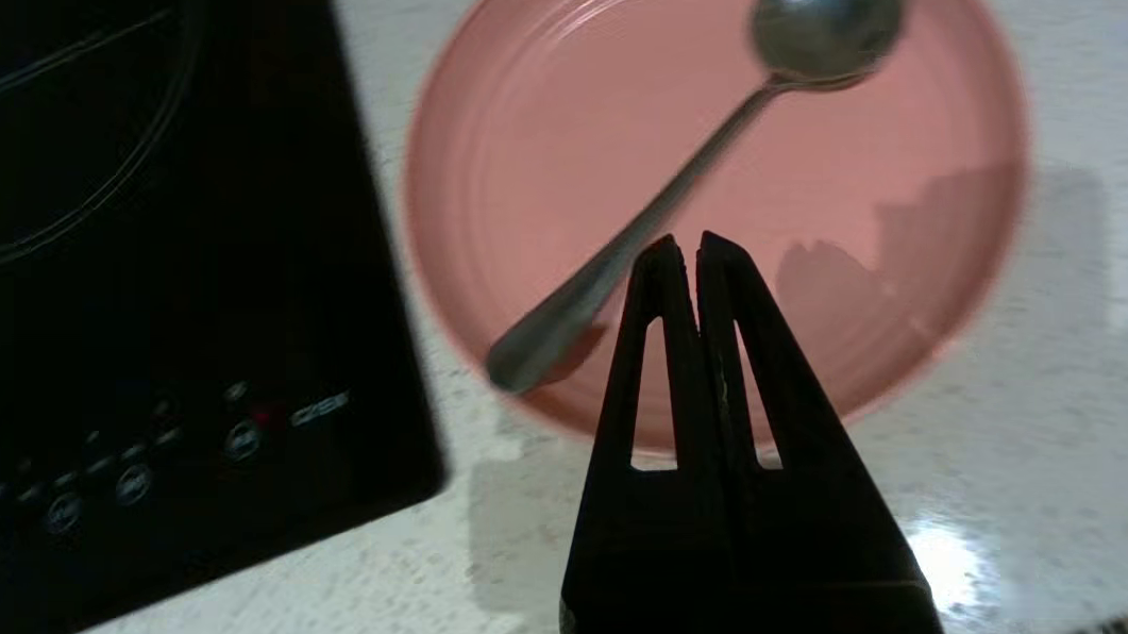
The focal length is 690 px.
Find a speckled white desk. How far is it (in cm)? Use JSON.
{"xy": [1115, 94], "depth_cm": 22.3}
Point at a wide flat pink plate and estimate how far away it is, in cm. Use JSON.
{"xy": [583, 116], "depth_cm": 25.1}
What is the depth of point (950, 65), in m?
0.22
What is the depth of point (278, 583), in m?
0.23
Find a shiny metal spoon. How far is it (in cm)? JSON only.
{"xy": [689, 169], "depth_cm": 23.9}
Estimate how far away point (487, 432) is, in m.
0.23
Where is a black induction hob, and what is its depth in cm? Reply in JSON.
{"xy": [137, 221], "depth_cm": 27.6}
